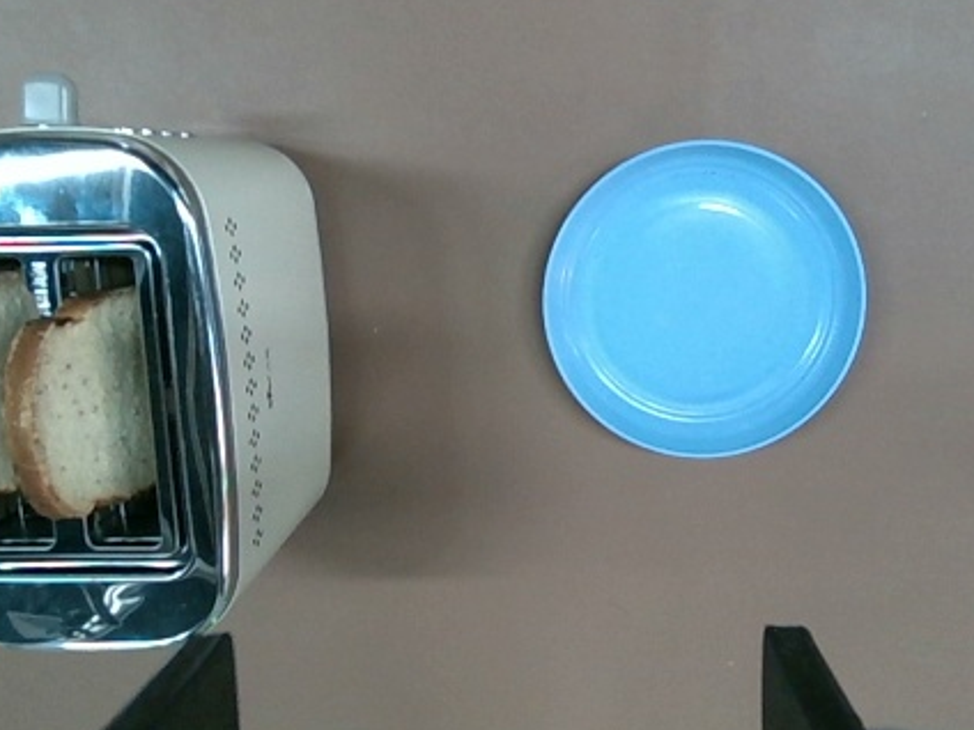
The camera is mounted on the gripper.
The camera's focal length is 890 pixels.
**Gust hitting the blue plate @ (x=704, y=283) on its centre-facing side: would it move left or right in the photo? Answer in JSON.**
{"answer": "right"}

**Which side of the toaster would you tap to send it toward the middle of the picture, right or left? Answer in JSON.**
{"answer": "left"}

